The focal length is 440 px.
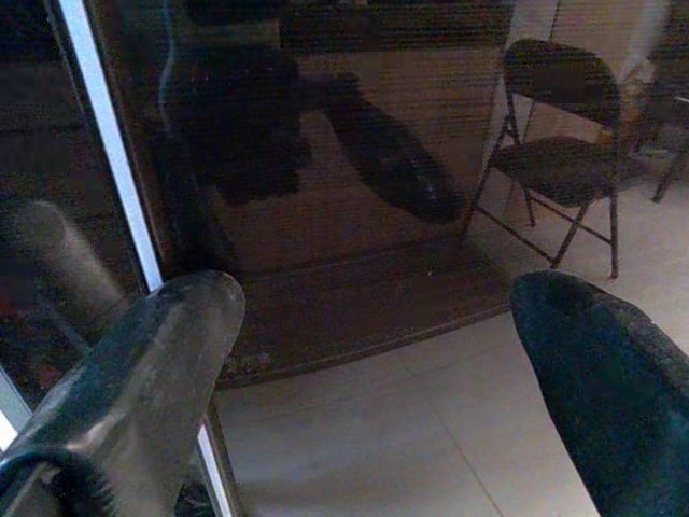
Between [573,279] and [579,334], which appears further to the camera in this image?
[573,279]

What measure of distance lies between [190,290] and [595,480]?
0.081m

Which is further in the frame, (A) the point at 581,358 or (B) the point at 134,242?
(B) the point at 134,242

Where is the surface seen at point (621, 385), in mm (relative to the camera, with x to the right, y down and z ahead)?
(43, 20, 66)

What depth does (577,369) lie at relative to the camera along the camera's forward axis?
0.234 ft

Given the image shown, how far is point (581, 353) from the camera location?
0.069m

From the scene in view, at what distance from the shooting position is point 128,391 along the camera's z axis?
2.25 inches

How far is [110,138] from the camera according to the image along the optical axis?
3.32 inches

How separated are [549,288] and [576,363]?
0.077 ft

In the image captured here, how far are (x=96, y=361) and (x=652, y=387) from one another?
3.33 inches

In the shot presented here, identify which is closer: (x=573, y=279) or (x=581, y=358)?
(x=581, y=358)

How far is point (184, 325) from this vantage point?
73 millimetres

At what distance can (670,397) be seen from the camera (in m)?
0.065

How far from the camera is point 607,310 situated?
0.234 ft

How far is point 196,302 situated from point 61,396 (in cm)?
2.9

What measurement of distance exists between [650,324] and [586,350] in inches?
1.05

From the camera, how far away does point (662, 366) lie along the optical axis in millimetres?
71

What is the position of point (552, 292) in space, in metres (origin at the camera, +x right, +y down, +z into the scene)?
(0.044, 0.008, 0.089)

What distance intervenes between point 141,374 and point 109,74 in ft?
0.218

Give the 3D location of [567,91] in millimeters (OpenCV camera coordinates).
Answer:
(82, -59, 154)

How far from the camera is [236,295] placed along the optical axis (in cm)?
9.3
